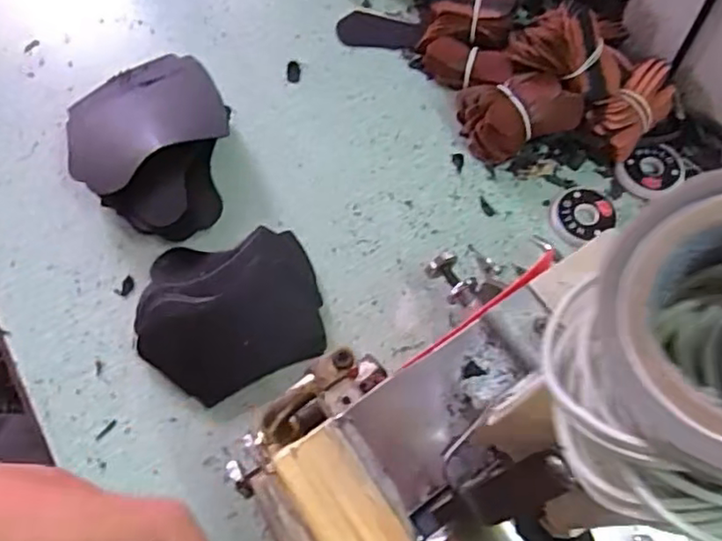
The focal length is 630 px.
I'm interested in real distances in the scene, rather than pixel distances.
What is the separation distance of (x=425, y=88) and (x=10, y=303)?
0.365 meters

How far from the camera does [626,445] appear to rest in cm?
11.3

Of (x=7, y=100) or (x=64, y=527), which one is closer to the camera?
(x=64, y=527)

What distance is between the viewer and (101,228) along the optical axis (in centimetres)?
48.1

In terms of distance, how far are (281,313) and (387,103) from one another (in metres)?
0.211

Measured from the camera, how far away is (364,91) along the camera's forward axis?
0.532 meters

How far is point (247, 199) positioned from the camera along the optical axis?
0.490 m

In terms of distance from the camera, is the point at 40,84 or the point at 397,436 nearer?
the point at 397,436

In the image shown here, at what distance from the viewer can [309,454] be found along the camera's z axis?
0.286 meters

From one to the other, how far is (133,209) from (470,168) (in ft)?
0.850

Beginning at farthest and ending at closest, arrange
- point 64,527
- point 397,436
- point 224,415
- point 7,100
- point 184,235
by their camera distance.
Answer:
1. point 7,100
2. point 184,235
3. point 224,415
4. point 397,436
5. point 64,527

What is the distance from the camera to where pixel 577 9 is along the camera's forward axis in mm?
461

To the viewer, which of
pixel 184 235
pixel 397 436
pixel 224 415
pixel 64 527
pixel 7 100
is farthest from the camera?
pixel 7 100

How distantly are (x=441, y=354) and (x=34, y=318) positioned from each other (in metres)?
0.313

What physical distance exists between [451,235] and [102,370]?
0.271 m

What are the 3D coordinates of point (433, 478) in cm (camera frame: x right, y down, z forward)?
(3.2, 9.2, 27.6)

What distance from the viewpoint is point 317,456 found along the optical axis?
28.5 cm

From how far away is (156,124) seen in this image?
0.462 meters

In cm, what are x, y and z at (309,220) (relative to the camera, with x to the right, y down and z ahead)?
(-4.0, -3.9, 48.6)

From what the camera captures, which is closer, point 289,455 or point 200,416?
point 289,455

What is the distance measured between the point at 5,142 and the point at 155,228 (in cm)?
16.6

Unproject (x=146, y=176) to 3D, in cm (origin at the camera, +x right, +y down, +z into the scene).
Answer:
(-15.5, -6.8, 45.4)

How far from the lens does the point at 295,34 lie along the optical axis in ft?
1.817
